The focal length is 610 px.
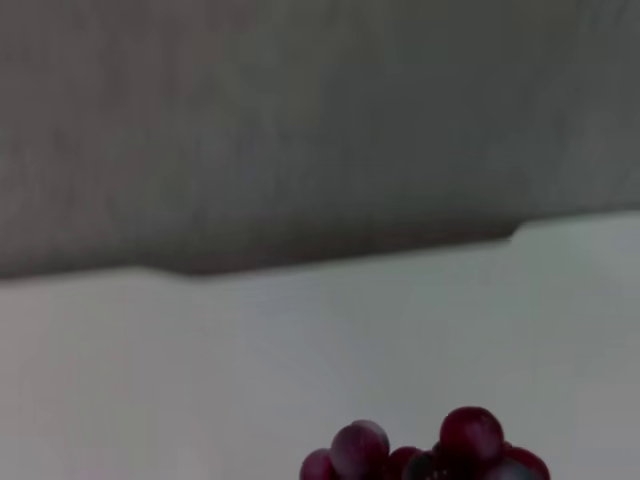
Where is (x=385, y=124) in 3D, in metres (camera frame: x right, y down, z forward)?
(0.057, -0.094, 0.485)

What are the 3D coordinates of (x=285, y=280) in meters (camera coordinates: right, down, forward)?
(-0.023, 0.032, 0.509)

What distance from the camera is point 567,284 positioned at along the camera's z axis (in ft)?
1.885

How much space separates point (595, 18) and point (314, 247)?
29.5cm

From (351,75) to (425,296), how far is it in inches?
7.72

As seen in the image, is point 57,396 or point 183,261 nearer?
point 57,396

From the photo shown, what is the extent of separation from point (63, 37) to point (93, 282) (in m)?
0.184

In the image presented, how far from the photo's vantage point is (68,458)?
340 mm

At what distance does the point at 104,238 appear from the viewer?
0.471m

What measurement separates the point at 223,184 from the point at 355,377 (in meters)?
0.178

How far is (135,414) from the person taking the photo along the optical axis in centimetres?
37.1

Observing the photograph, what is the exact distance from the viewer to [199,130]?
43.8 cm

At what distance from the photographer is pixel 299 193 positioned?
0.502m

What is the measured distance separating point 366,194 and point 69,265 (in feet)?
0.811

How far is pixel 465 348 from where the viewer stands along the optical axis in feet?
1.542

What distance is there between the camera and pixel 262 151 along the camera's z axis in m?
0.465

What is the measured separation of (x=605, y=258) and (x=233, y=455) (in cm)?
45.6

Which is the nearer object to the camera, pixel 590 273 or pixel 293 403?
pixel 293 403

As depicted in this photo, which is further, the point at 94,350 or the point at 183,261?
the point at 183,261

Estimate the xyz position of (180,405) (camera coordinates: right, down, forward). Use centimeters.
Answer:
(-8.3, 10.2, 38.2)

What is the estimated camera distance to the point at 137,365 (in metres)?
0.404
